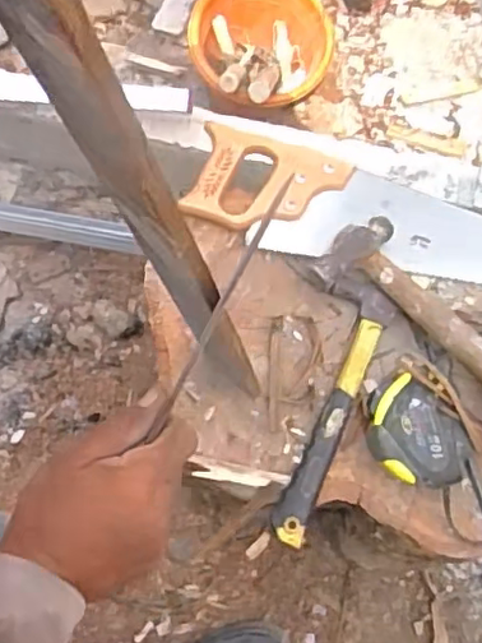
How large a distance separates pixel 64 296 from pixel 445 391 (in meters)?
0.856

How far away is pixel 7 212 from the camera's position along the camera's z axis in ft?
4.059

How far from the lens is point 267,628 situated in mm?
1165

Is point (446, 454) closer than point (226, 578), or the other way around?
point (446, 454)

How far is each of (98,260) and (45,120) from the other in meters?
0.284

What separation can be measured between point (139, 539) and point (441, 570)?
882 millimetres

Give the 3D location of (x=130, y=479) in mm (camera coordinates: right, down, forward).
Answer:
(-66, 94, 444)

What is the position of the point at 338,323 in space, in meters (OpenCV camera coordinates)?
(0.097, 0.001, 0.732)

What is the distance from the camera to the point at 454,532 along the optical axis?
26.87 inches

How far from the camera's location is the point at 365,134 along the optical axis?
4.584 feet

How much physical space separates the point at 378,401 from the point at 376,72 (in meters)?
0.971

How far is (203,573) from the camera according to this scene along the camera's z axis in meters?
1.200

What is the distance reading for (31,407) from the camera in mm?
1272

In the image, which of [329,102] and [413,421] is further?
[329,102]

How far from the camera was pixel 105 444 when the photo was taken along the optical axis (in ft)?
1.505

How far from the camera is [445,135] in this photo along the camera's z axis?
1.385m

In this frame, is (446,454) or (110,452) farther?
(446,454)

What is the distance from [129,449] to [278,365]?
0.284 metres

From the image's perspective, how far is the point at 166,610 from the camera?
117.7cm

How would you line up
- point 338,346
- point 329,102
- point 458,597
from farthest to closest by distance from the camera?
1. point 329,102
2. point 458,597
3. point 338,346

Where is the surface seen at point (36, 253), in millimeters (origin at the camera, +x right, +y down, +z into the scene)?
(-380, -127, 1348)

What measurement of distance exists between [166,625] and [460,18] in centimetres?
128.9

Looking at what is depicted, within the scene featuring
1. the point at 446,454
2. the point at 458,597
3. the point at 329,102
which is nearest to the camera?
the point at 446,454
